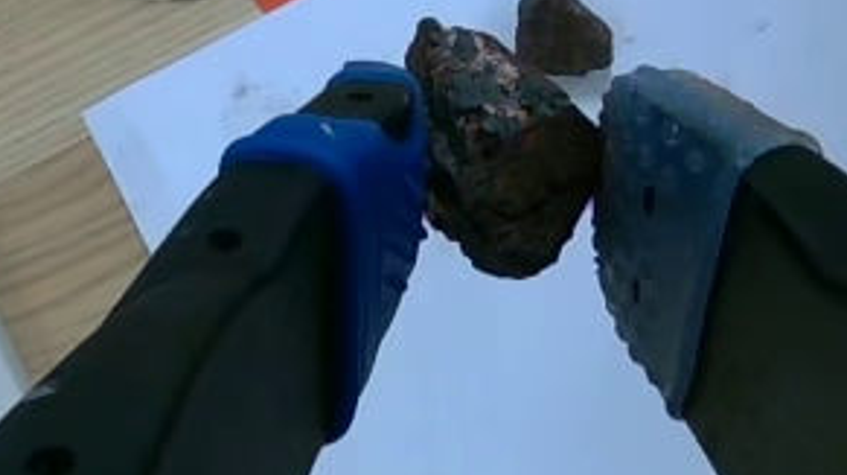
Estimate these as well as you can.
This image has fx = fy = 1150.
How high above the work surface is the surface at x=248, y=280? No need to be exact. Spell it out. One hundred ninety-eight millimetres
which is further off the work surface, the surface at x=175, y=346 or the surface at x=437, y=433 The surface at x=175, y=346
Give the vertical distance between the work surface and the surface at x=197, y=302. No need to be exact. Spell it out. Two hundred one millimetres
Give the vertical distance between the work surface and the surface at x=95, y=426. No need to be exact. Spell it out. Two hundred twelve millimetres
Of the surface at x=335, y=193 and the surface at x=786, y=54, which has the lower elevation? The surface at x=786, y=54
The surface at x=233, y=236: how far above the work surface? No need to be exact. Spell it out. One hundred ninety-two millimetres
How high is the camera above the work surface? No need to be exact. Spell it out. Two hundred ninety-five millimetres
